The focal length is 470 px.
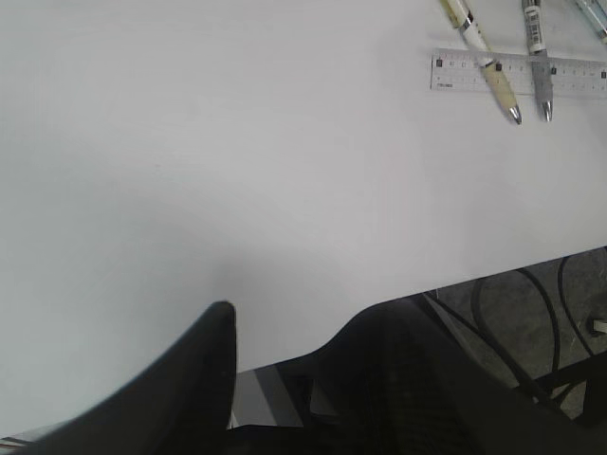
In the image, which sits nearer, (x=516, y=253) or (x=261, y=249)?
(x=261, y=249)

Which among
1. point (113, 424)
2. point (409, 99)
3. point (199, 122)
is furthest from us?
point (409, 99)

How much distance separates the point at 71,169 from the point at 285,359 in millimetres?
198

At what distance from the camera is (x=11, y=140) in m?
0.283

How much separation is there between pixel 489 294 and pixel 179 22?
117.3 centimetres

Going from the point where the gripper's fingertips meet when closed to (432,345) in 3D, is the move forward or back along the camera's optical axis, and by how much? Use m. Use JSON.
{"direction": "back", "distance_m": 0.028}

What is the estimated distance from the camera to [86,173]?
11.67 inches

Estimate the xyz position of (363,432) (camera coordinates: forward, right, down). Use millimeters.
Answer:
(579, 73, 271)

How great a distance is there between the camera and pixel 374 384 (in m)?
0.579

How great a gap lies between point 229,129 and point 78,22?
109 millimetres

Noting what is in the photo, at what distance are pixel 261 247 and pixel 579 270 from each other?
4.283ft

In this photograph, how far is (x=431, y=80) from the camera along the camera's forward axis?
357 millimetres

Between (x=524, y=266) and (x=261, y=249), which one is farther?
(x=524, y=266)

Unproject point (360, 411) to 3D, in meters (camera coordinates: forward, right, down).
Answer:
(0.591, 0.071, 0.251)

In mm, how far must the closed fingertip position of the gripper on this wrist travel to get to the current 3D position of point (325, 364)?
584

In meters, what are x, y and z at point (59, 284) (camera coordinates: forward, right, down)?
(0.299, -0.156, 0.046)

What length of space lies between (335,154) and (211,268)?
121mm

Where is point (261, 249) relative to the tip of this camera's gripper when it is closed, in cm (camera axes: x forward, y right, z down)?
(21.4, -3.3, -0.5)

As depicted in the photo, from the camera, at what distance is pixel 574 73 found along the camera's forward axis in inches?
15.21

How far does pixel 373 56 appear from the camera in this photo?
34.3 cm

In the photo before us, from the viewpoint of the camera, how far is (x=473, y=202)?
1.251 ft

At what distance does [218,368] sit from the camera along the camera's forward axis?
0.099 m

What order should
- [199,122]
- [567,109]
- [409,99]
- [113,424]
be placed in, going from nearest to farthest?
[113,424]
[199,122]
[409,99]
[567,109]

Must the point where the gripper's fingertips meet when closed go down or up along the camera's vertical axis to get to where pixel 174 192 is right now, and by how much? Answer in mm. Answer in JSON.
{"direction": "up", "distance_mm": 45}

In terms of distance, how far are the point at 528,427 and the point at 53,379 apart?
0.317 metres

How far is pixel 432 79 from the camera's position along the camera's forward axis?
14.03 inches
